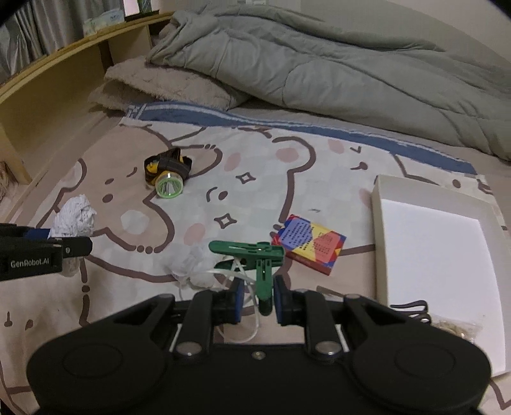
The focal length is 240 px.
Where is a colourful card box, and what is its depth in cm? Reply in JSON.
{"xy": [311, 244], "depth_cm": 31.4}
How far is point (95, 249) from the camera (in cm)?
32.2
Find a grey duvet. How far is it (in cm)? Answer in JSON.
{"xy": [319, 64], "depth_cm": 56.7}
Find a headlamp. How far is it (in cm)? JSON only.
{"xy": [168, 177], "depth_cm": 38.6}
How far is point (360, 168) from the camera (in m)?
0.42
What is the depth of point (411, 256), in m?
0.31
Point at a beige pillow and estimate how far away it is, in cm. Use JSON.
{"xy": [166, 83], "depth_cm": 53.2}
